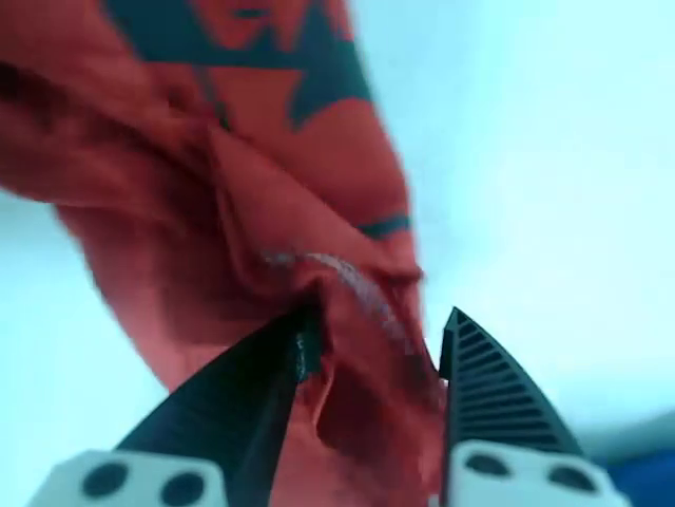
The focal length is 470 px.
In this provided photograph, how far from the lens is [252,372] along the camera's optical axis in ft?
0.341

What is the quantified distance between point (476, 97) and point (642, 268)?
0.269ft

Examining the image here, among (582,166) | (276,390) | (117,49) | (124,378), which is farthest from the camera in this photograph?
(124,378)

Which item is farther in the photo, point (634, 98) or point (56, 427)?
point (56, 427)

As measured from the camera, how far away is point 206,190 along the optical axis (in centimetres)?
13.8

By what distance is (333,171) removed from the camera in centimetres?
13.5

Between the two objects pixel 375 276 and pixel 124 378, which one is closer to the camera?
pixel 375 276

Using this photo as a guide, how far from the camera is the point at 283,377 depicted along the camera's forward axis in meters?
0.106

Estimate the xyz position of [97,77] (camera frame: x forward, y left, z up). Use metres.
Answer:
(0.124, 0.065, 0.046)

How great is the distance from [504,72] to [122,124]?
106 mm

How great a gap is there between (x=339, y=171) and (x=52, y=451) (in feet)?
0.504

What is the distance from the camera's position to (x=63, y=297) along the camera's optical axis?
156 millimetres

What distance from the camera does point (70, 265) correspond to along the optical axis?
0.152 m

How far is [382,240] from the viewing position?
14.0 cm

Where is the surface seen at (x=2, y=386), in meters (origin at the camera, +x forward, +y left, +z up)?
(0.168, 0.122, -0.047)

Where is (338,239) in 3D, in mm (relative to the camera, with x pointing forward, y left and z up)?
(135, 3, 4)

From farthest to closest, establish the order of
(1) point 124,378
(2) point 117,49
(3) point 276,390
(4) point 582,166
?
(1) point 124,378
(4) point 582,166
(2) point 117,49
(3) point 276,390

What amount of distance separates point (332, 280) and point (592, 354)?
0.339ft

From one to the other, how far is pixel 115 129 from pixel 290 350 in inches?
3.03

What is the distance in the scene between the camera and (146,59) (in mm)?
125

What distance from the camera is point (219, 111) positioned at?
0.426 ft
